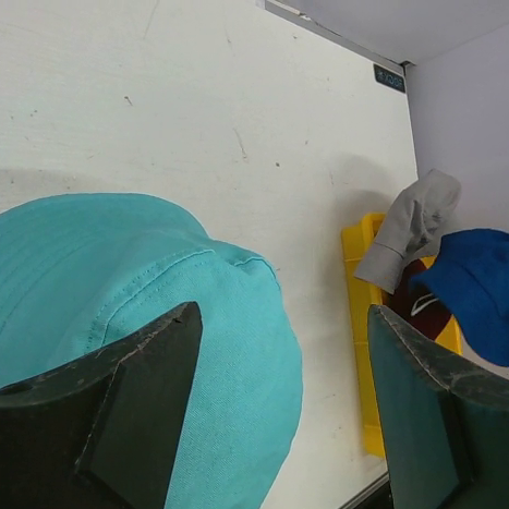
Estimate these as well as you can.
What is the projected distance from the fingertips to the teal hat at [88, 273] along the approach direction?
About 5.7 centimetres.
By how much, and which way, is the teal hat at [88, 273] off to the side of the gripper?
For the teal hat at [88, 273]: 10.6 centimetres to the left.
